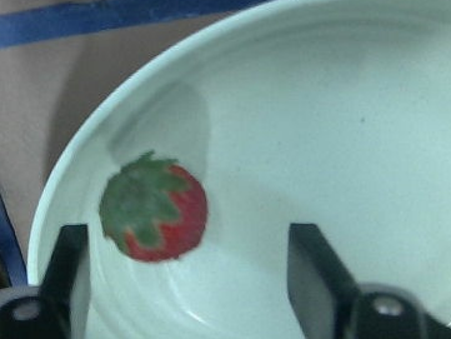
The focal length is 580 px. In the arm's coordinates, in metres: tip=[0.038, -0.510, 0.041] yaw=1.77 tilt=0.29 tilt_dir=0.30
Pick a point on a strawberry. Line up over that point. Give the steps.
Strawberry: pixel (154, 205)
Going straight down, the gripper lands at: (187, 221)
Gap right in the image ≈ -0.009 m
Gap up in the image ≈ 0.006 m
Image right, in the arm's axes = (cos(yaw), sin(yaw)) = (cos(1.77), sin(1.77)) = (-0.198, 0.980)
Image up, in the arm's axes = (-sin(yaw), cos(yaw)) = (-0.980, -0.198)
Move = gap right × image right + gap up × image up = -0.009 × (-0.198, 0.980) + 0.006 × (-0.980, -0.198) = (-0.004, -0.010) m
Goal = tip + move = (0.038, -0.510) + (-0.004, -0.010) = (0.034, -0.520) m
Length of the move = √((-0.004)² + (-0.010)²) = 0.011 m
Lined up to begin with (within 0.02 m)? 0.011 < 0.02, so yes
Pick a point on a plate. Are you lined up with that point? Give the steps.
Plate: pixel (367, 111)
Going straight down, the gripper lands at: (187, 221)
Gap right in the image ≈ 0.058 m
Gap up in the image ≈ 0.022 m
Image right, in the arm's axes = (cos(yaw), sin(yaw)) = (cos(1.77), sin(1.77)) = (-0.198, 0.980)
Image up, in the arm's axes = (-sin(yaw), cos(yaw)) = (-0.980, -0.198)
Move = gap right × image right + gap up × image up = 0.058 × (-0.198, 0.980) + 0.022 × (-0.980, -0.198) = (-0.033, 0.052) m
Goal = tip + move = (0.038, -0.510) + (-0.033, 0.052) = (0.005, -0.458) m
Length of the move = √((-0.033)² + 0.052²) = 0.062 m
Lined up (within 0.02 m)? 0.062 ≥ 0.02, so no
